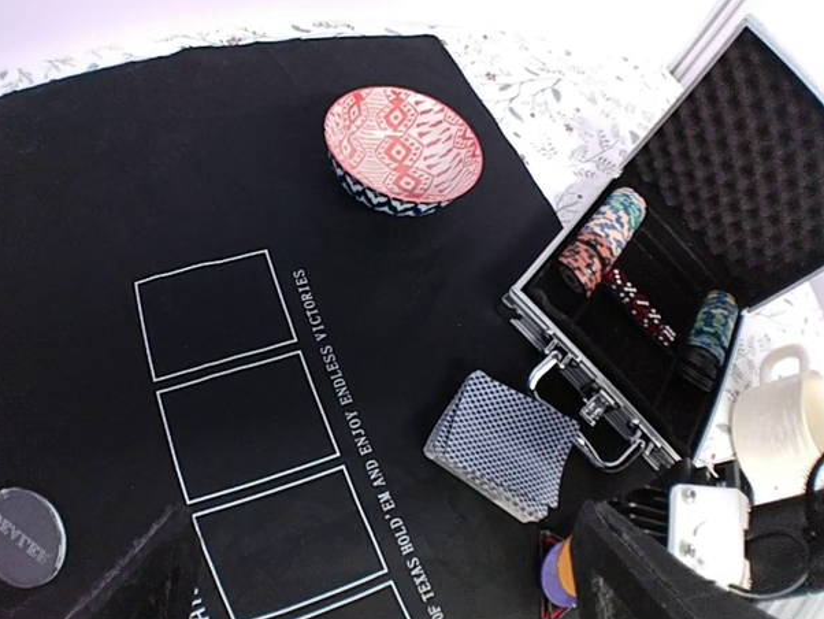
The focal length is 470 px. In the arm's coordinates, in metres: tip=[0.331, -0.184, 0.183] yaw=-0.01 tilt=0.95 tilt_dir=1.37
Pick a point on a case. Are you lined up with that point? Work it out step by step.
Case: pixel (730, 170)
Going straight down, the gripper lands at: (308, 525)
Offset right in the picture ~ 0.331 m
Offset up in the picture ~ 0.251 m
Picture right, in the arm's axes = (cos(yaw), sin(yaw)) = (cos(-0.01), sin(-0.01)) = (1.000, -0.010)
Picture up, in the arm's axes = (-sin(yaw), cos(yaw)) = (0.010, 1.000)
Move = offset right * picture right + offset up * picture up = 0.331 * (1.000, -0.010) + 0.251 * (0.010, 1.000) = (0.334, 0.248) m
Target = tip + move = (0.331, -0.184) + (0.334, 0.248) = (0.665, 0.064) m
Distance to move = sqrt(0.334**2 + 0.248**2) = 0.416 m
Lined up (within 0.02 m)? 0.416 >= 0.02, so no
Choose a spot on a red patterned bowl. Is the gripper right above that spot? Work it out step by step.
Red patterned bowl: pixel (404, 152)
Going straight down, the gripper lands at: (308, 525)
Offset right in the picture ~ 0.059 m
Offset up in the picture ~ 0.281 m
Picture right, in the arm's axes = (cos(yaw), sin(yaw)) = (cos(-0.01), sin(-0.01)) = (1.000, -0.010)
Picture up, in the arm's axes = (-sin(yaw), cos(yaw)) = (0.010, 1.000)
Move = offset right * picture right + offset up * picture up = 0.059 * (1.000, -0.010) + 0.281 * (0.010, 1.000) = (0.062, 0.280) m
Target = tip + move = (0.331, -0.184) + (0.062, 0.280) = (0.393, 0.096) m
Distance to move = sqrt(0.062**2 + 0.280**2) = 0.287 m
Lined up (within 0.02 m)? 0.287 >= 0.02, so no
